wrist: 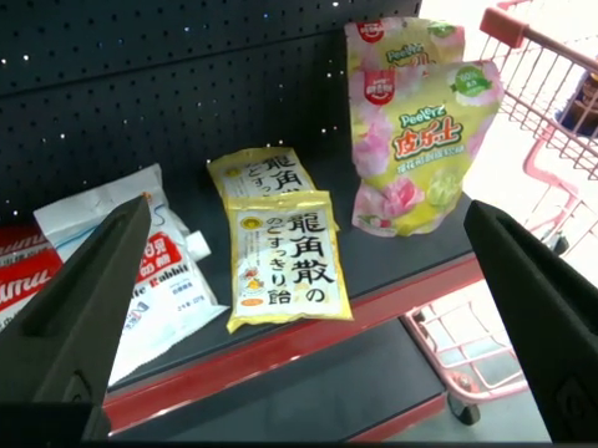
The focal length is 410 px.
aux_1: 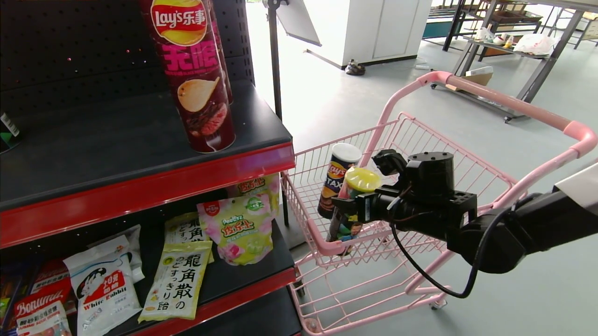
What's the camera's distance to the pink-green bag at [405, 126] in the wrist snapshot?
44.7 centimetres.
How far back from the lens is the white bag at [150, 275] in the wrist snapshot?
42.8 centimetres.
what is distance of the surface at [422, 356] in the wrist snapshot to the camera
83.6 centimetres.
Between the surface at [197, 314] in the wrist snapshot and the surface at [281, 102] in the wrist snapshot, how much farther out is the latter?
16.7 centimetres.
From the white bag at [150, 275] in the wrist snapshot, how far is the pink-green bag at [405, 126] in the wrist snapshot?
31.8 centimetres.
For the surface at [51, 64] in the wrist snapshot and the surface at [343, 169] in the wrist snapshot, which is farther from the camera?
The surface at [343, 169] in the wrist snapshot.
